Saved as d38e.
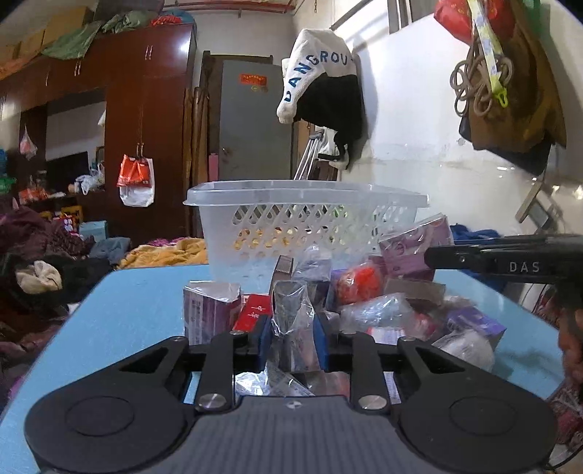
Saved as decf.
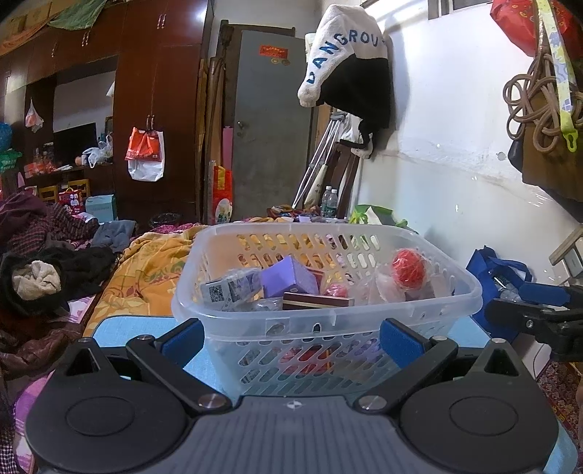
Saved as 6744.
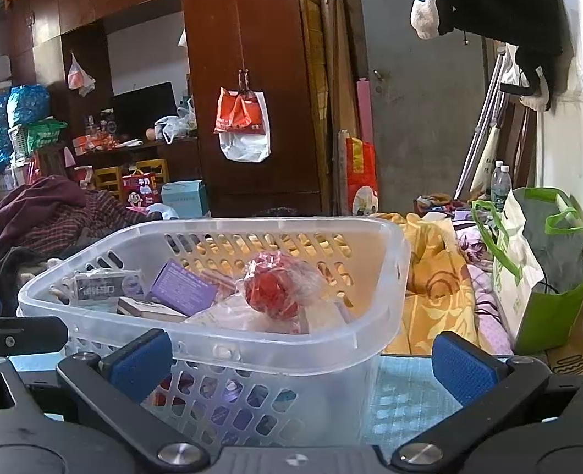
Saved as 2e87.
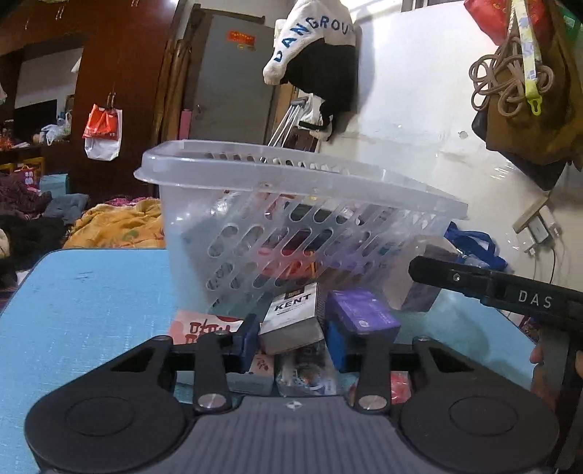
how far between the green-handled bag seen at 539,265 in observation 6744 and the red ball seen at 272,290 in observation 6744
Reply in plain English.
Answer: Roughly 56.7 cm in a straight line.
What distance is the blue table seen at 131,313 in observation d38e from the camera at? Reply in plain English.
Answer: The camera is 26.9 cm from the blue table seen at 131,313 in observation d38e.
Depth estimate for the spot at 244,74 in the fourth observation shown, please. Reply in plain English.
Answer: The spot at 244,74 in the fourth observation shown sits about 215.8 cm away.
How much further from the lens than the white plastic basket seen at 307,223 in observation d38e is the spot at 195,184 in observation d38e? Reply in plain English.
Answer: The spot at 195,184 in observation d38e is farther by 225.1 cm.
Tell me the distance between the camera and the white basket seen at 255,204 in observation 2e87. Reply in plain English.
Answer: Close to 16.4 cm.
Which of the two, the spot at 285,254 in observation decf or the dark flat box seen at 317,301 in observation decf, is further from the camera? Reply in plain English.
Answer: The more distant is the spot at 285,254 in observation decf.
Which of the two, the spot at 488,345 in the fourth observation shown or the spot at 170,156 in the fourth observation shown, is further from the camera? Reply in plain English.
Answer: I think the spot at 488,345 in the fourth observation shown.
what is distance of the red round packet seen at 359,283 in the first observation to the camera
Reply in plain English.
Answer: The red round packet seen at 359,283 in the first observation sits about 22.1 cm away.
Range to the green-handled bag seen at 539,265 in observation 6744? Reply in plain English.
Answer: That's 60.6 cm.
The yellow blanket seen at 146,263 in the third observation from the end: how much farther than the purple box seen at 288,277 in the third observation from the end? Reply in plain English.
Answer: The yellow blanket seen at 146,263 in the third observation from the end sits 70.6 cm further back.
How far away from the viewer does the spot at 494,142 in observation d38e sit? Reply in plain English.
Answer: The camera is 43.4 cm from the spot at 494,142 in observation d38e.
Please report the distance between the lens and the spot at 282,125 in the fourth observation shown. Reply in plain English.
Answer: Looks like 178.0 cm.
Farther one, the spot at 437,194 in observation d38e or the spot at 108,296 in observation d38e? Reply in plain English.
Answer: The farther one is the spot at 437,194 in observation d38e.
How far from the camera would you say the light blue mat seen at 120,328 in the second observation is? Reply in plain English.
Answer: Depth: 31.5 cm.
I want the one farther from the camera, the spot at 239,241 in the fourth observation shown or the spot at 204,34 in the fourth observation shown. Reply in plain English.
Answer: the spot at 204,34 in the fourth observation shown
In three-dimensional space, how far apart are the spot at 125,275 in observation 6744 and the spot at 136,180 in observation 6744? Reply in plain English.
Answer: My estimate is 253.1 cm.
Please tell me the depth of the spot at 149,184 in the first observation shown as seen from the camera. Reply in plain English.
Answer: Roughly 209.3 cm.
